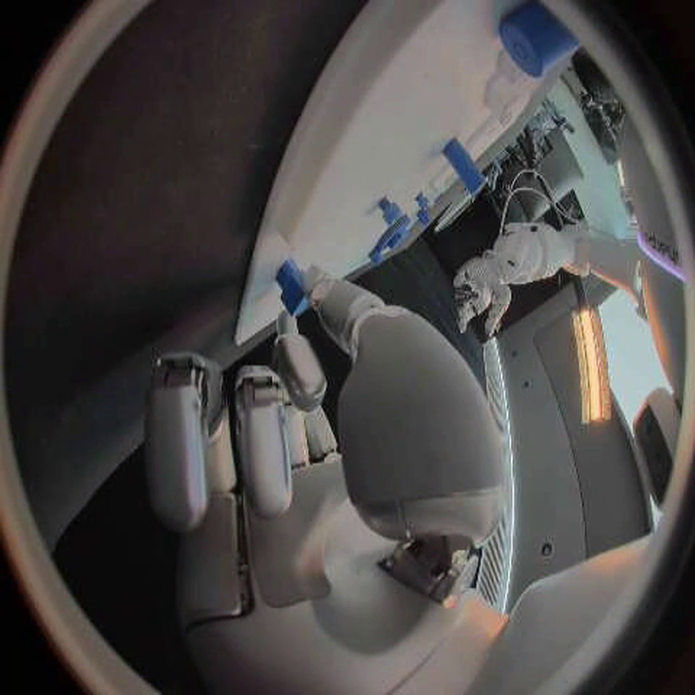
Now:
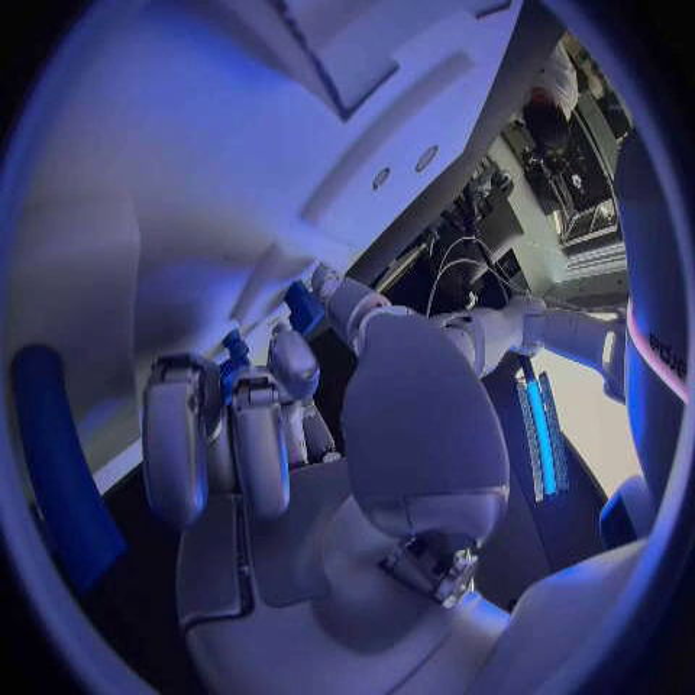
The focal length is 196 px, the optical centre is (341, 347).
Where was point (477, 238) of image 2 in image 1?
[538, 173]
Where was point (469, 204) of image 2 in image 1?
[530, 142]
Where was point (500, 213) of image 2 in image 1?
[559, 153]
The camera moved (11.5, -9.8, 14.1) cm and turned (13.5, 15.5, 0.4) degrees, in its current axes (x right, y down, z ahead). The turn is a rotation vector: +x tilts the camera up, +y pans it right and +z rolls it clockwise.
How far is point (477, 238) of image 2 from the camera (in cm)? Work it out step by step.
Same point in image 1: (538, 173)
Lens distortion: too large to triangulate
Estimated depth ≈ 54.9 cm
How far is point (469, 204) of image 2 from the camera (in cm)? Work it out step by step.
Same point in image 1: (530, 142)
Lens distortion: too large to triangulate
Estimated depth ≈ 50.6 cm
